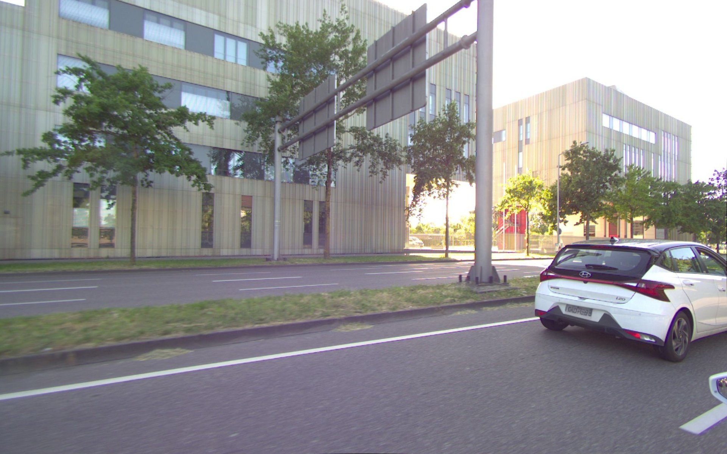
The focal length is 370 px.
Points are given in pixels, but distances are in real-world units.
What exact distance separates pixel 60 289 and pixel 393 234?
2689 centimetres

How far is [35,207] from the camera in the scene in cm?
2066

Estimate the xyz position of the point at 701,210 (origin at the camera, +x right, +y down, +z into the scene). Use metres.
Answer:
(48.17, -2.63, 53.67)

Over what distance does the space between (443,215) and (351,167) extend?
8.82 m

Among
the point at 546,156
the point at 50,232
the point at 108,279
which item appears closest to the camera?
the point at 108,279

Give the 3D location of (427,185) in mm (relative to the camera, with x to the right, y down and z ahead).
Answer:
(4767, -3330, 29141)

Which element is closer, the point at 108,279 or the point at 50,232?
the point at 108,279

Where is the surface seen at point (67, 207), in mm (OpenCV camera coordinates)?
(-17155, -1251, 21414)

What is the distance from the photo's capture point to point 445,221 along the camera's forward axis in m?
28.1

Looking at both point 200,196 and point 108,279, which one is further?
point 200,196

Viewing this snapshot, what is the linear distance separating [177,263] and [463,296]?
1457 cm

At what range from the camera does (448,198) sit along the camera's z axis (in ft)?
93.1

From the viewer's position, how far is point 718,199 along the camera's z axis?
52.7 meters

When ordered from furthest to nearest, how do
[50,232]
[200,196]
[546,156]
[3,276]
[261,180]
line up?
1. [546,156]
2. [261,180]
3. [200,196]
4. [50,232]
5. [3,276]

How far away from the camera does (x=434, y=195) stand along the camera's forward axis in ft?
93.3

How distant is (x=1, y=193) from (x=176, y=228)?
8.54 m

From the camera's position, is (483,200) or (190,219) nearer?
(483,200)

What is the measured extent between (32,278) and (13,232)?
12011mm

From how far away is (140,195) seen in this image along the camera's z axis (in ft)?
76.5

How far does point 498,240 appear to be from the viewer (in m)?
41.8

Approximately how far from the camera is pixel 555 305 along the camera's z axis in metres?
4.41

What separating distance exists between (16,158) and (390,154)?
21.7 m

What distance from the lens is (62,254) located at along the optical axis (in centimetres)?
2124
